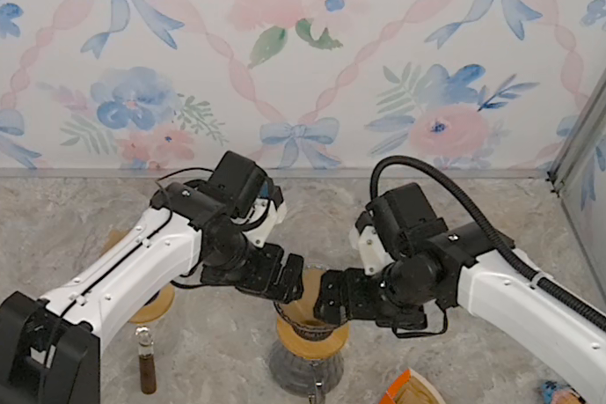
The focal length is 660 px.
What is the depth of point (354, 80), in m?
1.138
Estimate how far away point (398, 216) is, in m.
0.720
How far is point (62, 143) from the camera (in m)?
1.235
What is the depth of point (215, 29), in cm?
106.4
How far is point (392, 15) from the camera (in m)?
1.044
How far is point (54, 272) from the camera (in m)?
1.098
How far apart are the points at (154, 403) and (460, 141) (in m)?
0.759
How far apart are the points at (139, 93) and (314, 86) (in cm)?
30.6
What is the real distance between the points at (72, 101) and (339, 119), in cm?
48.4
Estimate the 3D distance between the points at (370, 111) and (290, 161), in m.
0.181
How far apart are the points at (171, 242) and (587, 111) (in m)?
0.909
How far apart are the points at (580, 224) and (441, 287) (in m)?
0.749
